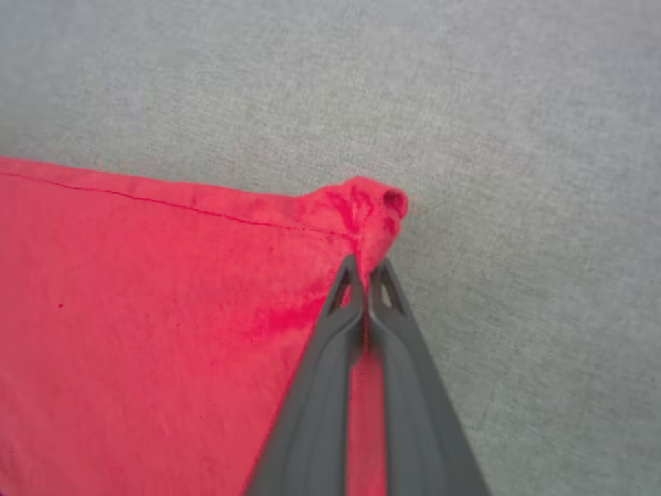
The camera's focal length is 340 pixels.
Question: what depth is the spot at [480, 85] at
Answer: Depth: 17.0 cm.

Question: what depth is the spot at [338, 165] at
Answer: Depth: 17.6 cm.

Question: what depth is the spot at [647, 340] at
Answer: Depth: 12.9 cm.

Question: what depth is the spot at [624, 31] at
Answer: Depth: 16.3 cm.

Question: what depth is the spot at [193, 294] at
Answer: Depth: 17.4 cm.

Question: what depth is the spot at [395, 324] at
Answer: Depth: 7.4 cm.

